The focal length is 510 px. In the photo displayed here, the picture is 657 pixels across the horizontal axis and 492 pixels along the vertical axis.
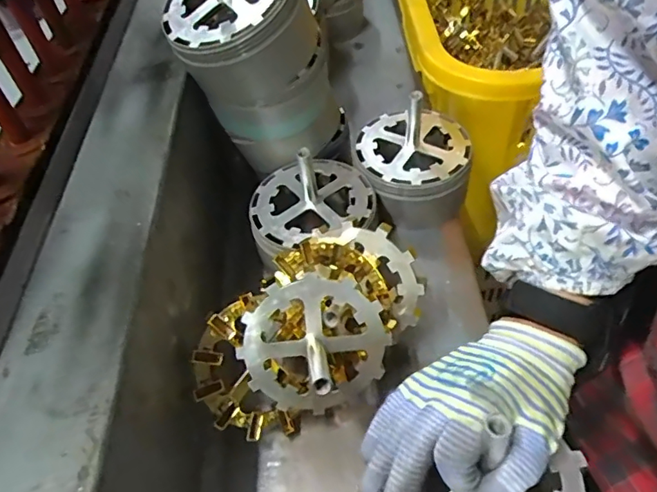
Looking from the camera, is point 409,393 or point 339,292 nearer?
point 409,393

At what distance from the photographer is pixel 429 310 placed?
531mm

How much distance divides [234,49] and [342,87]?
347 millimetres

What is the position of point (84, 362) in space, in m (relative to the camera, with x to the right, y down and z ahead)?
(-0.153, 0.074, 0.324)

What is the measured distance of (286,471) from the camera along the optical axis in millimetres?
441

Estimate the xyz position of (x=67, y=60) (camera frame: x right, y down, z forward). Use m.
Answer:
(-0.266, -0.189, 0.525)

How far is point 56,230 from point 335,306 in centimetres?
22.5

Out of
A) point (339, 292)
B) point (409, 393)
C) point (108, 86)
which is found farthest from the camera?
point (108, 86)

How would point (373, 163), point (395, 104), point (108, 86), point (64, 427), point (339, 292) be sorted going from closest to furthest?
point (64, 427)
point (339, 292)
point (108, 86)
point (373, 163)
point (395, 104)

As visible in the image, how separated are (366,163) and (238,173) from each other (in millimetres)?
246

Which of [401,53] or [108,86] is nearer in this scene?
[108,86]

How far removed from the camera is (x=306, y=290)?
1.347 ft

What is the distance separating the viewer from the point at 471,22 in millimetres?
983

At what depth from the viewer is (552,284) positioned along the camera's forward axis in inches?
13.10

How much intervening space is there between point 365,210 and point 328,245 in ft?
0.255

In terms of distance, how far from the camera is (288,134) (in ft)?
1.848

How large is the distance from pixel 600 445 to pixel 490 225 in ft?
1.075

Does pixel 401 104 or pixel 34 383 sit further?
pixel 401 104

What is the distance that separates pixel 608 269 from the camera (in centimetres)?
31.8

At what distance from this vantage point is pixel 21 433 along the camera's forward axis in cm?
30.0

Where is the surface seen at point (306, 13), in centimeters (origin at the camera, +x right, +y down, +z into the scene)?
(-2.0, -21.3, 47.1)

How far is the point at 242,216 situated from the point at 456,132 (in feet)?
0.938

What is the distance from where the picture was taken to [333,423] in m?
0.456
